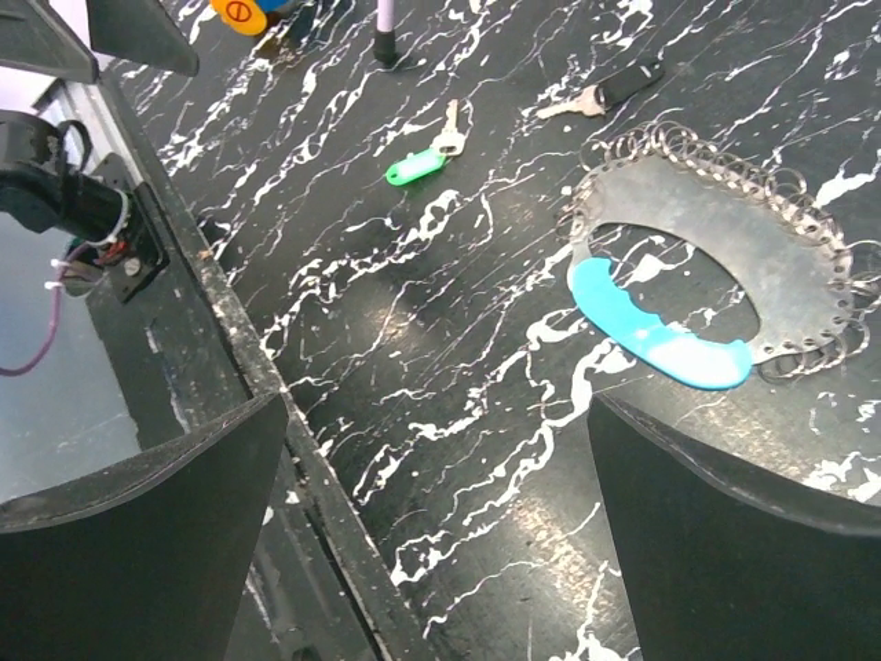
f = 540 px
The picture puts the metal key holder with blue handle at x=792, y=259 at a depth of 12 inches.
